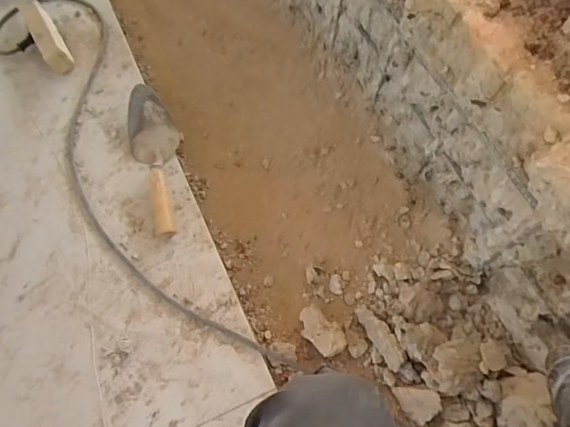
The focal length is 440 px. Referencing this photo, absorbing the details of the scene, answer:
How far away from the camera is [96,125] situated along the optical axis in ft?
2.69

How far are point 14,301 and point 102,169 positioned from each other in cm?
26.9

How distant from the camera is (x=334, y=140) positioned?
83.9 centimetres

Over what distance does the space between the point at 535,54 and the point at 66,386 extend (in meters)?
0.80

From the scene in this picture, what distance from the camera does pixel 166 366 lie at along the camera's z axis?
25.62 inches

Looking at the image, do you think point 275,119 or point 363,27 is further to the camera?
point 275,119

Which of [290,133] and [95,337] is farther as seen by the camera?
[290,133]

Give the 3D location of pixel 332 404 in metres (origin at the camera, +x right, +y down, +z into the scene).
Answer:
(0.039, 0.160, 0.372)

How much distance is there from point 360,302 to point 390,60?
0.39 m

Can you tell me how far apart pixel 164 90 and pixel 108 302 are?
0.44 meters

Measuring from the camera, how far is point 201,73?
90.4cm

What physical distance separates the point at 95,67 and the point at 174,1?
0.26m

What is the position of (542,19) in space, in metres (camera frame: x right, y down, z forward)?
(0.332, -0.252, 0.595)

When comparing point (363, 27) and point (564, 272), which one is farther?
point (363, 27)

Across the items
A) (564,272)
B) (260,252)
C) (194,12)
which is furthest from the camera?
(194,12)

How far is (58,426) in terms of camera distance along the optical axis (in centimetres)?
62.4

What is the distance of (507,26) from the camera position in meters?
0.60

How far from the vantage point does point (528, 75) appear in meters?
0.56

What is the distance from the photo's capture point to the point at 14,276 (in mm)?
697

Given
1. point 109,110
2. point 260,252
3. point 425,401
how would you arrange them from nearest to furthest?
point 425,401
point 260,252
point 109,110

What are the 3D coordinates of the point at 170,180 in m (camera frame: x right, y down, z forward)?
(-0.205, -0.059, 0.766)

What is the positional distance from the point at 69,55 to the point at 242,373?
2.384ft

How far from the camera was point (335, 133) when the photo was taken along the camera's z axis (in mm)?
846
